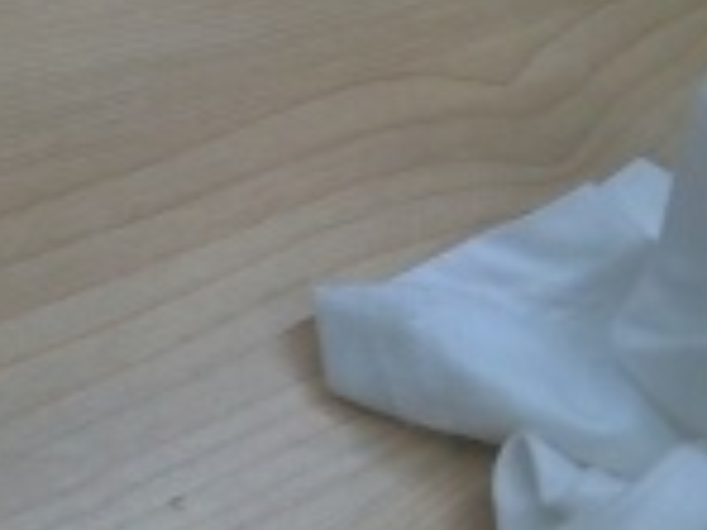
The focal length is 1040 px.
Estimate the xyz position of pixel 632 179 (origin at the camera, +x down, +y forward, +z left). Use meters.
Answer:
(-0.019, 0.234, -0.059)

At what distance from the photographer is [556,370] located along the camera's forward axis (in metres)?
0.193

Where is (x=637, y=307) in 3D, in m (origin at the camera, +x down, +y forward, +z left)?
(0.008, 0.196, -0.051)

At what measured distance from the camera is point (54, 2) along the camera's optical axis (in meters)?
0.231

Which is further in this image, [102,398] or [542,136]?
[542,136]

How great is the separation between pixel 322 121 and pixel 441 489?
0.088 metres

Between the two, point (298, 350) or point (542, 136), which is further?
point (542, 136)

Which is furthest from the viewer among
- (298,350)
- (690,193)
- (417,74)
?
(417,74)

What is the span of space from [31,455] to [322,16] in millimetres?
134

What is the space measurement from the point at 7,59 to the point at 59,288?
5.8 centimetres

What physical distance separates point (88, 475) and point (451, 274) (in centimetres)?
8.3

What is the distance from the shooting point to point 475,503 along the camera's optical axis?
19.8 centimetres

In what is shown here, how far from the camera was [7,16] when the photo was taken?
224 mm

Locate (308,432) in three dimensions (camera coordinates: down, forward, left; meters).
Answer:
(0.031, 0.193, 0.009)

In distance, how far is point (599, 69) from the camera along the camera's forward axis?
27.9 centimetres

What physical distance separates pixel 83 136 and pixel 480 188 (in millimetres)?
90

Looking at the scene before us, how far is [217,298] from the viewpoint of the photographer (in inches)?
7.98

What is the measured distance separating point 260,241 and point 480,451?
6.0cm

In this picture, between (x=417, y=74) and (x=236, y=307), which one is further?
(x=417, y=74)

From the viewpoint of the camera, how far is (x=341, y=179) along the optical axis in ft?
0.754

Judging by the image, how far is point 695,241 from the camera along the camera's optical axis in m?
0.184

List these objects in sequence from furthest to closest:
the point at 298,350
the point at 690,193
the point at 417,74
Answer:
the point at 417,74 → the point at 298,350 → the point at 690,193

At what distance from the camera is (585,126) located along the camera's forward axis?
10.46 inches
